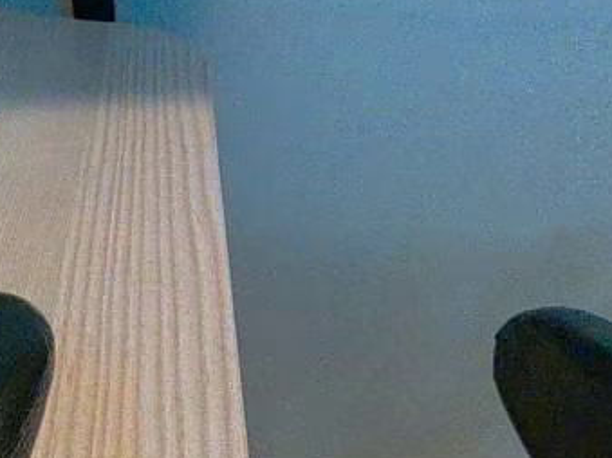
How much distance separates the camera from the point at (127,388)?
Estimated at 16.5 cm.
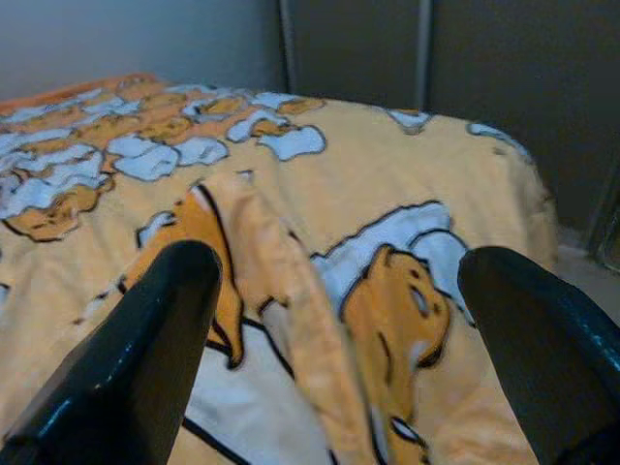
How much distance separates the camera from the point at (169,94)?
Estimated at 101.6 cm.
